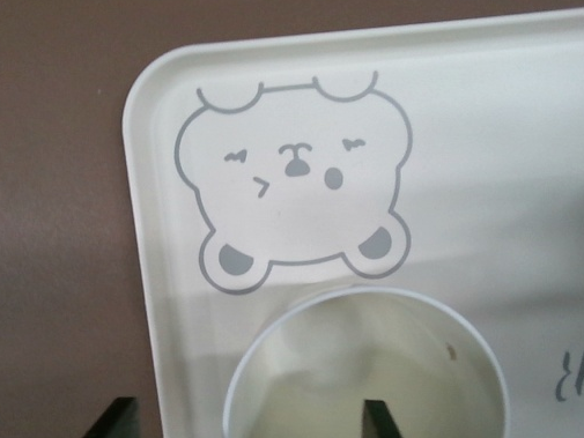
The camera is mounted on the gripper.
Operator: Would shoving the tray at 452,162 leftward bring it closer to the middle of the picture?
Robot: yes
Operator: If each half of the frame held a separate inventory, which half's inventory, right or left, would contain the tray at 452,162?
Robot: right
